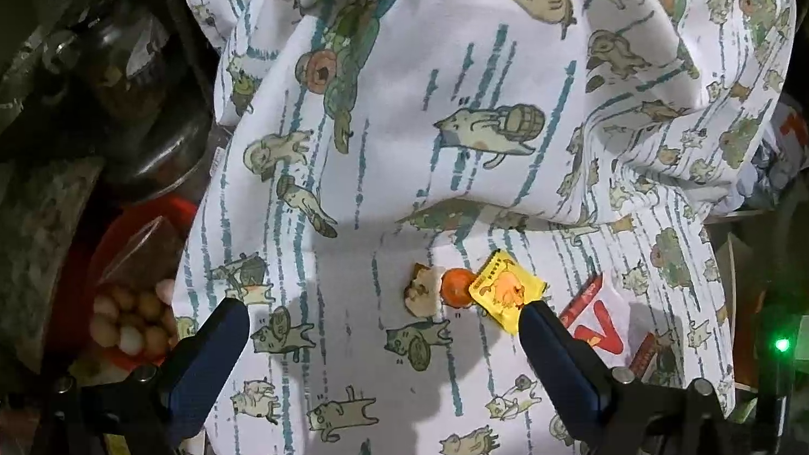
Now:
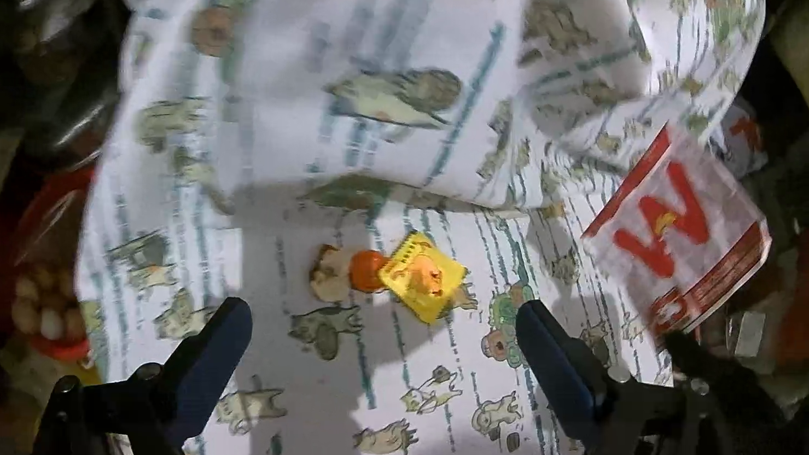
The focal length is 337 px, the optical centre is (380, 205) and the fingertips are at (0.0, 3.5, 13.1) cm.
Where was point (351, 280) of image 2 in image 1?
[442, 297]
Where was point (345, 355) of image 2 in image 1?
[436, 366]
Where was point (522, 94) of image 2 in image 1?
[591, 118]
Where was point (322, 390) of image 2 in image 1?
[413, 399]
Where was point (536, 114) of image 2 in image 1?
[603, 134]
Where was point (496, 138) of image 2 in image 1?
[572, 160]
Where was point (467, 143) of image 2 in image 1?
[548, 166]
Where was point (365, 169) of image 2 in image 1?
[465, 192]
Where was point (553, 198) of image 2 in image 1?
[621, 212]
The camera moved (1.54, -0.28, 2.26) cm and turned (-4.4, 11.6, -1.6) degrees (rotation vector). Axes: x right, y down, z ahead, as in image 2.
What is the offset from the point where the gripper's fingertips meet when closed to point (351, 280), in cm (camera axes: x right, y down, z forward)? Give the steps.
In image 1: (442, 297)
Lens distortion: too large to triangulate
Estimated depth: about 24.7 cm
Right of the camera = (x - centre x) * depth / focal length = (351 - 380) * 24.7 / 337 = -2.1 cm
Down from the camera = (y - centre y) * depth / focal length = (280 - 205) * 24.7 / 337 = 5.5 cm
From the fingertips = (right, down, depth) - fingertips = (-2.1, 5.5, 24.7) - (0.0, 3.5, 13.1) = (-2.1, 2.0, 11.6) cm
Between the fingers? no
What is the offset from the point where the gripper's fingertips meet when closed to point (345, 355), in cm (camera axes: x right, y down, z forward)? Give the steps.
In image 1: (436, 366)
Lens distortion: too large to triangulate
Estimated depth: about 22.4 cm
Right of the camera: about -2.5 cm
Down from the camera: about 10.8 cm
From the fingertips = (right, down, depth) - fingertips = (-2.5, 10.8, 22.4) - (0.0, 3.5, 13.1) = (-2.5, 7.3, 9.3) cm
Between the fingers? no
